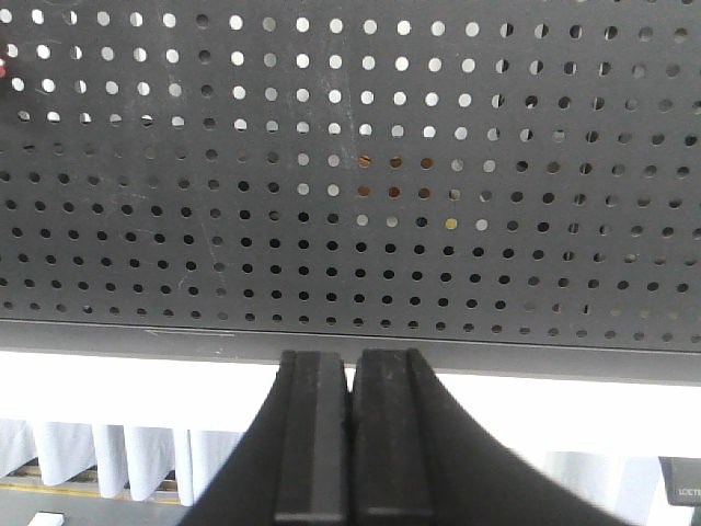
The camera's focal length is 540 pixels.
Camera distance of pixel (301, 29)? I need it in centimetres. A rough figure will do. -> 26 centimetres
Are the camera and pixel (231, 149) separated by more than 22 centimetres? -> yes
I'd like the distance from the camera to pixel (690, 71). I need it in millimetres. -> 257 millimetres
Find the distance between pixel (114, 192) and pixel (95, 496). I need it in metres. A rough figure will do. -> 1.26 metres
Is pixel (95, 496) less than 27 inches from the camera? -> no
